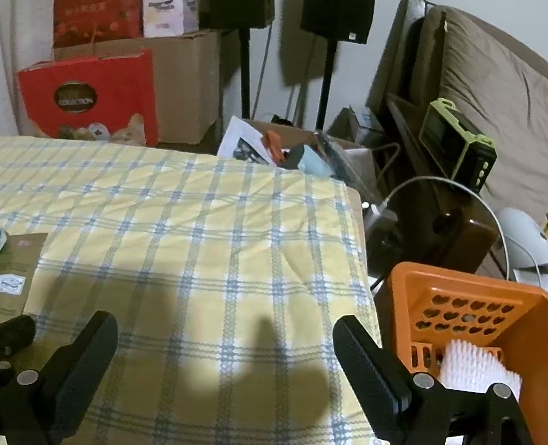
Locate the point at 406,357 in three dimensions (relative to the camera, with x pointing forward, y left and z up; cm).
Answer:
(19.6, -10.1, -9.6)

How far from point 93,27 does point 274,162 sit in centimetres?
53.4

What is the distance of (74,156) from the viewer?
289 millimetres

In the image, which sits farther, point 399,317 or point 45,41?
point 45,41

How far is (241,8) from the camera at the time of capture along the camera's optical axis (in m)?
0.583

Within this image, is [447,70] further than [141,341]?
Yes

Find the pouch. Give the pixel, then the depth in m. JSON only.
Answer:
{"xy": [3, 284], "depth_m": 0.149}

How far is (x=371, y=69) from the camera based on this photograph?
902 millimetres

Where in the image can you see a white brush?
(477, 369)

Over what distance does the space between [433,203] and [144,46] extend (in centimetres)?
61.8

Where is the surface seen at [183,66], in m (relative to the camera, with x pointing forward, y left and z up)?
(0.575, 0.181, 0.336)

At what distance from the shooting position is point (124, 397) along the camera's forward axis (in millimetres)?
123

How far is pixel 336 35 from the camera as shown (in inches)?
27.29

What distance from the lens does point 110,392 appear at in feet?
0.404

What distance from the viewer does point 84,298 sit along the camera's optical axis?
16.3cm

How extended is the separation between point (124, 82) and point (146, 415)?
0.594 meters

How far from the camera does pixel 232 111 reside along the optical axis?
1.012m

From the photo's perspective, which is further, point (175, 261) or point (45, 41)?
point (45, 41)

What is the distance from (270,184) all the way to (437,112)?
336 millimetres
